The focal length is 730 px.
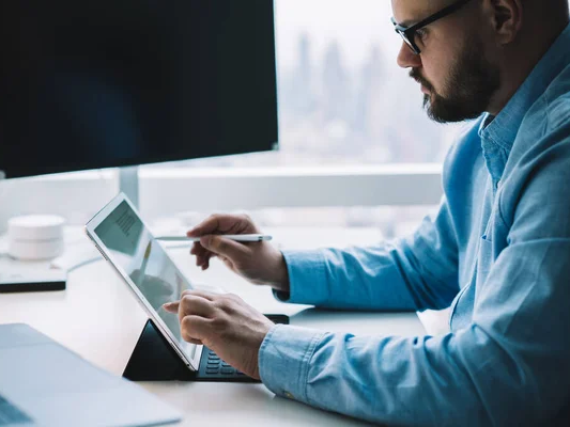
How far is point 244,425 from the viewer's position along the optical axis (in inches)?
32.3

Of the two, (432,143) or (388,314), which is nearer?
(388,314)

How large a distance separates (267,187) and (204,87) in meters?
0.51

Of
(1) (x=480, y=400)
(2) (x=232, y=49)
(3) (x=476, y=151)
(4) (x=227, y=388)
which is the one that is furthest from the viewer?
(2) (x=232, y=49)

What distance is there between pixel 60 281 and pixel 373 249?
0.58m

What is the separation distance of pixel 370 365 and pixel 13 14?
32.3 inches

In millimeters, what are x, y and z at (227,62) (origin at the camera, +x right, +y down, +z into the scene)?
(-116, -305, 1475)

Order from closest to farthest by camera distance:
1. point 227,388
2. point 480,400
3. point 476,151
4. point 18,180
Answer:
point 480,400, point 227,388, point 476,151, point 18,180

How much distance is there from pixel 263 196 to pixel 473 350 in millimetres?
1181

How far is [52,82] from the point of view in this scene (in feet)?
4.12

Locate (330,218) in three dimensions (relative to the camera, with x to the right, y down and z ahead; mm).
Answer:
(132, 14, 2100)

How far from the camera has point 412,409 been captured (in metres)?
0.80

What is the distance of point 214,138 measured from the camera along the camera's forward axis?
4.85 feet

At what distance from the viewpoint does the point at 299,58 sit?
2040mm

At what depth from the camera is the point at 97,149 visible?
4.37 ft

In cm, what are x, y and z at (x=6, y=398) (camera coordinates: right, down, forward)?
(-27, 18, 71)

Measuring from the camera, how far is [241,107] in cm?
151

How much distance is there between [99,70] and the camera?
1314mm

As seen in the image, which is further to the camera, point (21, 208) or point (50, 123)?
point (21, 208)

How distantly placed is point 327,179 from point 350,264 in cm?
66

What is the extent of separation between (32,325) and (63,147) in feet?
1.06

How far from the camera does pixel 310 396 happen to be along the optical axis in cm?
86
